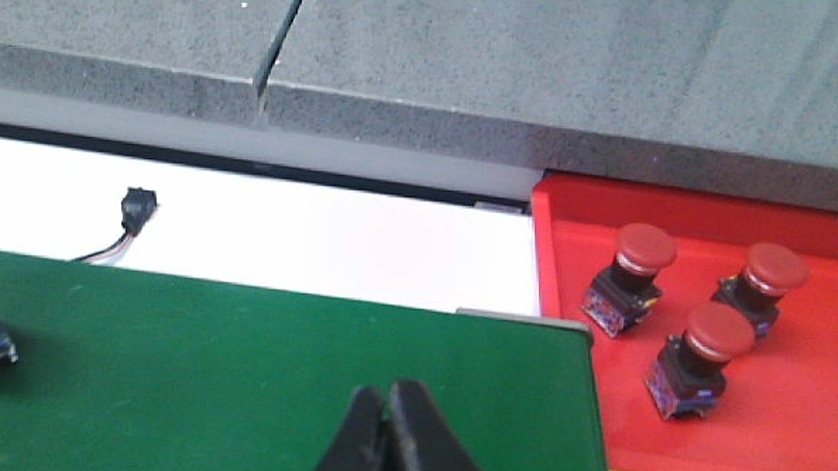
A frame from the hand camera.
Distance of the round red push button at pixel (648, 250) from the gripper fingertips?
[A] 222 mm [B] 358 mm
Answer: B
How far from the camera would you say the red plastic tray at pixel (768, 437) is?
[A] 433 mm [B] 169 mm [C] 270 mm
Answer: A
How much do the fingers need to go left or right to get in line with the red plastic tray at pixel (768, 437)?
[A] 233 mm right [B] 233 mm left
Answer: A
